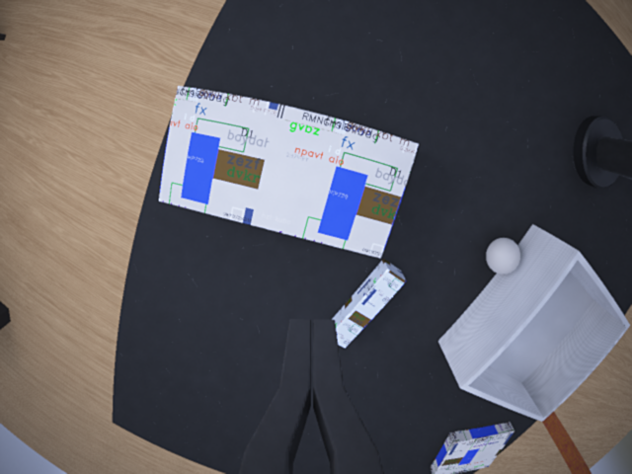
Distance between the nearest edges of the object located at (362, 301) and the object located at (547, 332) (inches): 4
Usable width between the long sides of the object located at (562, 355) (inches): 7
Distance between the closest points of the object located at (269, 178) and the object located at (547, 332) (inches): 6
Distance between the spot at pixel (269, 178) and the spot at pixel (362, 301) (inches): 6
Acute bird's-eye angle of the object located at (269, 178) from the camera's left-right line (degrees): 15
